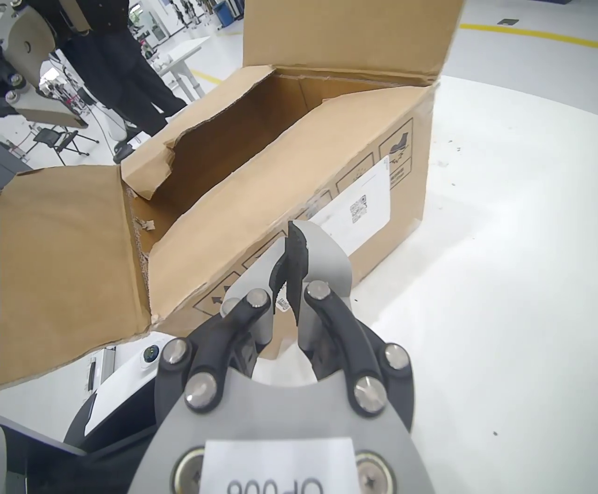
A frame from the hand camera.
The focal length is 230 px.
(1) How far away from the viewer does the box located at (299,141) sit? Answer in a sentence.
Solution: That's 18.2 cm.
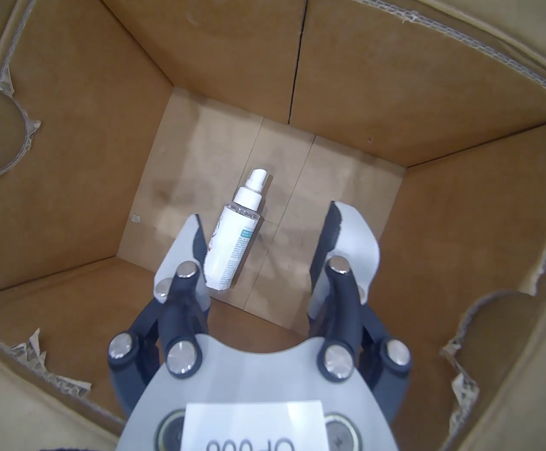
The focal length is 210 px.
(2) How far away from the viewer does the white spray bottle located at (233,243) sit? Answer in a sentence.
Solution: That's 20.6 cm.
